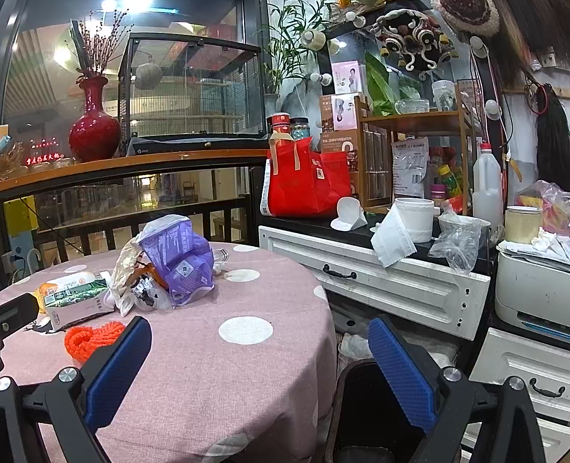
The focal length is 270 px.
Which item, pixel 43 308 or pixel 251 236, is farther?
pixel 251 236

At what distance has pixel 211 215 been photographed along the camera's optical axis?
152.2 centimetres

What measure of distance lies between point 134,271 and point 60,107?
69.46 inches

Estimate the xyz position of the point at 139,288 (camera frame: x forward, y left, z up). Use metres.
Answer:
(0.354, 0.217, -0.085)

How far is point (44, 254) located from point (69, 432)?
143.9cm

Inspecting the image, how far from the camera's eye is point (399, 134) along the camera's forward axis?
2.826 feet

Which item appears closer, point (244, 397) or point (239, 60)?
point (244, 397)

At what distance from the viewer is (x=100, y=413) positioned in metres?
0.05

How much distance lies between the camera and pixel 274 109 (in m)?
1.31

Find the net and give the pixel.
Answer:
(92, 340)

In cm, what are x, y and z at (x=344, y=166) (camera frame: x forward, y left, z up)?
(89.3, -20.5, 22.4)

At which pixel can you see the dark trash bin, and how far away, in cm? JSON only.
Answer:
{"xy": [364, 435], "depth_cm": 49.8}

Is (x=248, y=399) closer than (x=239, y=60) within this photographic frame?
Yes

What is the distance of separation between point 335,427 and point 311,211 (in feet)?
2.02

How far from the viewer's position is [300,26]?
1017 mm

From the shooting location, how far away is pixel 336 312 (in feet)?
2.91

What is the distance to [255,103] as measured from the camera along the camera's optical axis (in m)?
1.10

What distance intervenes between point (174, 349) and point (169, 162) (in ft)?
2.10

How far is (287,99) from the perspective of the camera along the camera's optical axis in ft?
4.44
